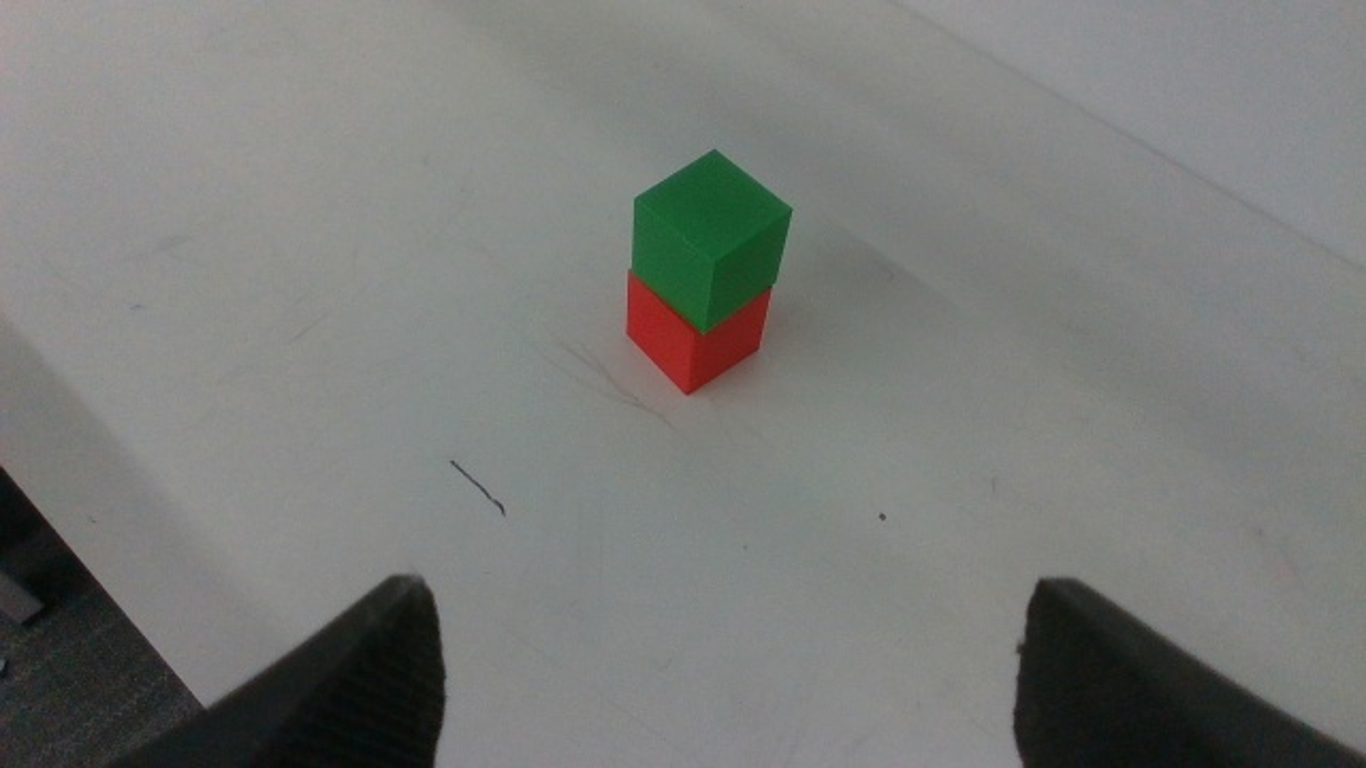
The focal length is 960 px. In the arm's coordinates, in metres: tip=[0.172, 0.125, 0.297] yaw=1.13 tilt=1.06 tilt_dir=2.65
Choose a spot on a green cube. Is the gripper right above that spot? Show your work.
Green cube: pixel (713, 220)
Spot straight below the gripper: below the picture
Gap right in the picture ~ 0.020 m
Gap up in the picture ~ 0.267 m
Picture right, in the arm's axes = (cos(yaw), sin(yaw)) = (cos(1.13), sin(1.13)) = (0.427, 0.904)
Picture up, in the arm's axes = (-sin(yaw), cos(yaw)) = (-0.904, 0.427)
Move = gap right * picture right + gap up * picture up = 0.020 * (0.427, 0.904) + 0.267 * (-0.904, 0.427) = (-0.233, 0.132) m
Goal = tip + move = (0.172, 0.125) + (-0.233, 0.132) = (-0.061, 0.257) m
Length of the move = sqrt((-0.233)**2 + 0.132**2) = 0.268 m
Lined up (within 0.02 m)? 0.268 >= 0.02, so no
